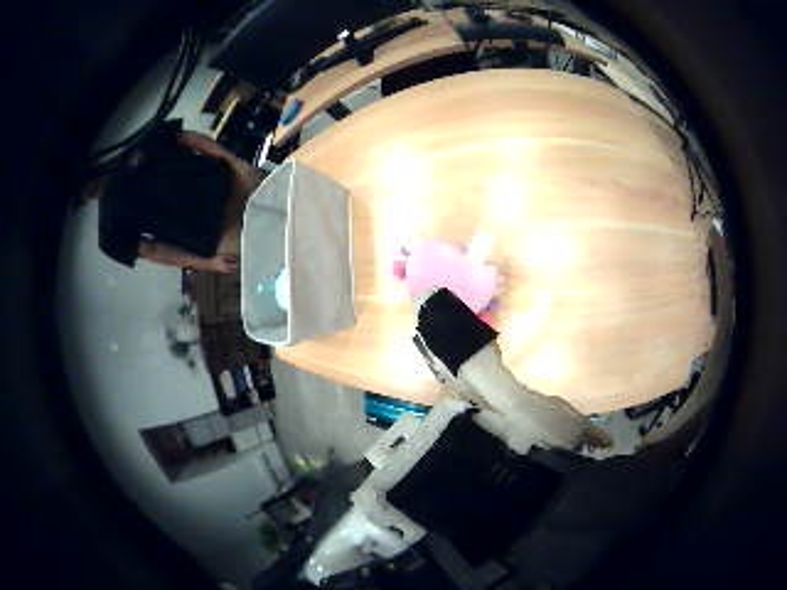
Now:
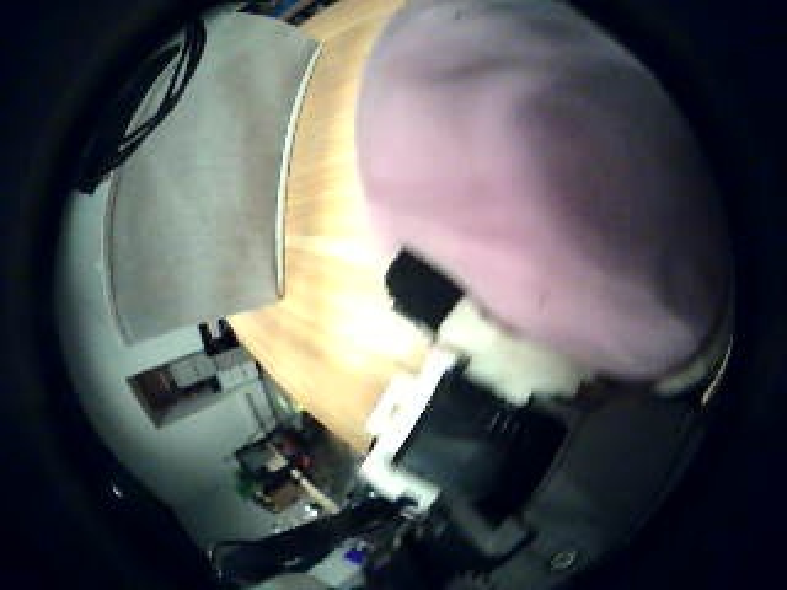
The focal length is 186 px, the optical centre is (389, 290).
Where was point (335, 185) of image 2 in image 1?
[380, 276]
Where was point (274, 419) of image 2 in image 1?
[292, 478]
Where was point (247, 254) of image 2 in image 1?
[344, 303]
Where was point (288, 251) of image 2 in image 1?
[358, 302]
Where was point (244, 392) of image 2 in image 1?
[260, 452]
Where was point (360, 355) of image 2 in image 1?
[397, 334]
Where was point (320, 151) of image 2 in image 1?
[371, 262]
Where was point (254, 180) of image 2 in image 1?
[343, 273]
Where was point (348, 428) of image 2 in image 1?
[393, 383]
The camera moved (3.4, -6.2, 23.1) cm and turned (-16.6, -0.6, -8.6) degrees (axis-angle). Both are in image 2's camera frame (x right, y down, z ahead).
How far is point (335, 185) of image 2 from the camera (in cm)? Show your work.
Same point in image 1: (380, 276)
Lens distortion: too large to triangulate
Depth by eye ~ 11.0 cm
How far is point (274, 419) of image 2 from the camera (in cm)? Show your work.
Same point in image 1: (292, 478)
Lens distortion: too large to triangulate
Depth by eye ~ 267.5 cm
